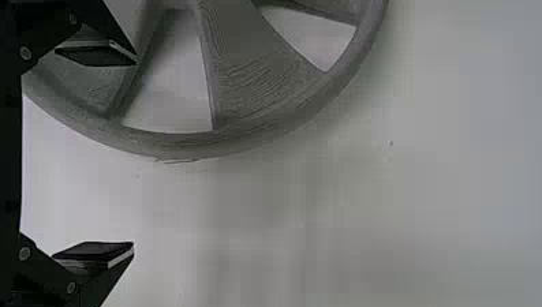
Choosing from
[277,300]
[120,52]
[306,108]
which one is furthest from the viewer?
[277,300]

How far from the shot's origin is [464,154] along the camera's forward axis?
0.783 ft

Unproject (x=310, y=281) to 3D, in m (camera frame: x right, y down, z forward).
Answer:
(0.030, 0.098, 0.225)

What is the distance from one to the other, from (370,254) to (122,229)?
193mm

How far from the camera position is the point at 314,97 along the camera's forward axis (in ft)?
0.643

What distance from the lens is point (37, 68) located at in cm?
19.5

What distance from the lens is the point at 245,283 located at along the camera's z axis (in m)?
0.224

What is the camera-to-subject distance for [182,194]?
22.9 centimetres

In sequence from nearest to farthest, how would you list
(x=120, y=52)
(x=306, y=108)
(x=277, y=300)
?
(x=120, y=52) → (x=306, y=108) → (x=277, y=300)

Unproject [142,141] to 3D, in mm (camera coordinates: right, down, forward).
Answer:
(-81, -8, 186)

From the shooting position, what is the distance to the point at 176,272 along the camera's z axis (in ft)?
0.732

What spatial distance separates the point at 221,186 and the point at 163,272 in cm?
7.9

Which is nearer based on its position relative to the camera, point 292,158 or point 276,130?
point 276,130

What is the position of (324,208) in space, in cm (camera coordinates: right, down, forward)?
(4.2, 4.3, 23.1)

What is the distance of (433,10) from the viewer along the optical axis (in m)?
0.256

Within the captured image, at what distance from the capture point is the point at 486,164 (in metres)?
0.238

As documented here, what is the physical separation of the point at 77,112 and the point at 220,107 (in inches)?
3.64

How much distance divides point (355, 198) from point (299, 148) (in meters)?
0.059

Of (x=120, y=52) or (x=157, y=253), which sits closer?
(x=120, y=52)

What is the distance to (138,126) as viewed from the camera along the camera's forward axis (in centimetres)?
23.0

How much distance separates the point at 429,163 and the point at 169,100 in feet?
0.702

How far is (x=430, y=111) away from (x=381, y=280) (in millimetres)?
142

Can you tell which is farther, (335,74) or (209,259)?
(209,259)
